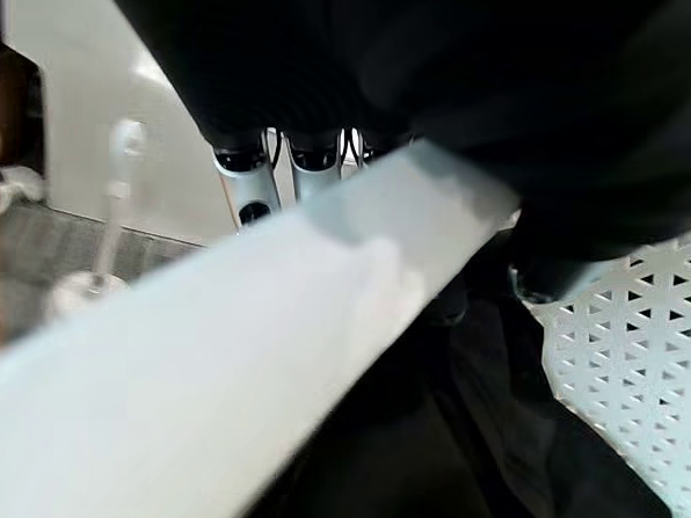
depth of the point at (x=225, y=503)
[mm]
The depth is 54mm.
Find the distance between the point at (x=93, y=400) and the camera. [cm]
It's 5.2cm away.
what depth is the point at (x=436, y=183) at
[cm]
The point at (x=436, y=183) sits about 7.8cm away.
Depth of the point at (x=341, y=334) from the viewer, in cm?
I'd estimate 6.6cm.
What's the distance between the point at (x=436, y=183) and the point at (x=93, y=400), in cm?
Looks like 7.1cm.
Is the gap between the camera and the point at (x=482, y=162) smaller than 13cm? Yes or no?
Yes.
